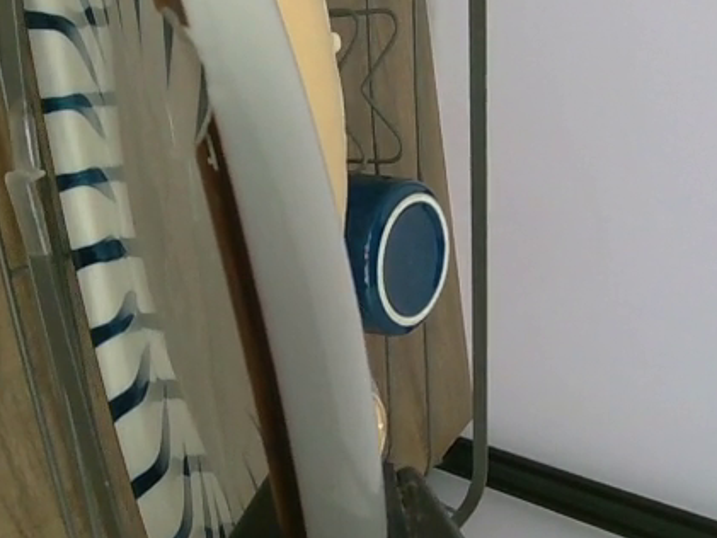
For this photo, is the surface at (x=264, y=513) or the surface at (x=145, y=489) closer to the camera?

the surface at (x=264, y=513)

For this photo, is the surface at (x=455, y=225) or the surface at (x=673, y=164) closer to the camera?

the surface at (x=673, y=164)

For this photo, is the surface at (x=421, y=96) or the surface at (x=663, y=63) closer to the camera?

the surface at (x=663, y=63)

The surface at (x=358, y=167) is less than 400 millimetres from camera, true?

no

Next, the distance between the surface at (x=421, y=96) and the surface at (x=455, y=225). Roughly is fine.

approximately 124 millimetres

